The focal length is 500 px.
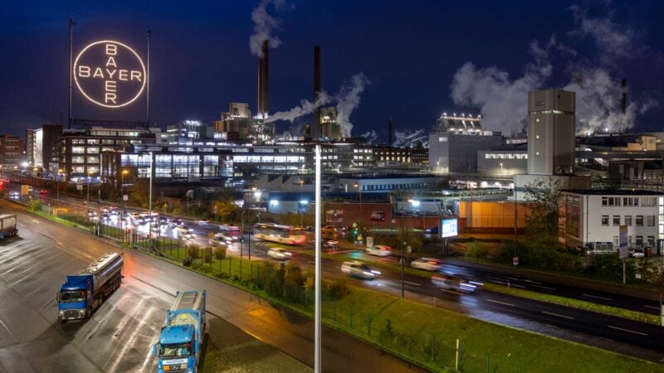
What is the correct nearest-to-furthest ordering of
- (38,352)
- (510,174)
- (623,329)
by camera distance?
(38,352) → (623,329) → (510,174)

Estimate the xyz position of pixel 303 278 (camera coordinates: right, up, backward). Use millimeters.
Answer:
(-1377, -4411, -24062)

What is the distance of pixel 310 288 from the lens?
2258 centimetres

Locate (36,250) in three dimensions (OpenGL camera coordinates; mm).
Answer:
(-19850, -4327, -33656)

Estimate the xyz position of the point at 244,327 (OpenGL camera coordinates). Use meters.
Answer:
(-3.24, -5.24, -18.52)

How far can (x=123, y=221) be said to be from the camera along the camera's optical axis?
4856 centimetres

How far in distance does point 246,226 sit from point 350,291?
25.4m

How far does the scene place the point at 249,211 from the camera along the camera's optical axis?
48906mm

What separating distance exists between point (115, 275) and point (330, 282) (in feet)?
32.8

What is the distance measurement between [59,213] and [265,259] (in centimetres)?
3189

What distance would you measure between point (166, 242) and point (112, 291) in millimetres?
14716

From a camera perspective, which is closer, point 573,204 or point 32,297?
point 32,297

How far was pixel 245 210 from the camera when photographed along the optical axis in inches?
1971

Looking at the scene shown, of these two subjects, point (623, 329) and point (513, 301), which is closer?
point (623, 329)

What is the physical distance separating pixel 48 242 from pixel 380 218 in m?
26.5

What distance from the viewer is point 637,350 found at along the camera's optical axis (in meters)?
16.8

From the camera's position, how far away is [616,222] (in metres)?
36.8

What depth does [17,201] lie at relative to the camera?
6638 centimetres

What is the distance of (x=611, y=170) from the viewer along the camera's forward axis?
64875 millimetres

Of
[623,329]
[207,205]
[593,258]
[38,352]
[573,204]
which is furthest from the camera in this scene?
[207,205]

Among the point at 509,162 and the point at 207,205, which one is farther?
the point at 509,162

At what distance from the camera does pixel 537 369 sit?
15.6m

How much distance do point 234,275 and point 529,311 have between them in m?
14.3
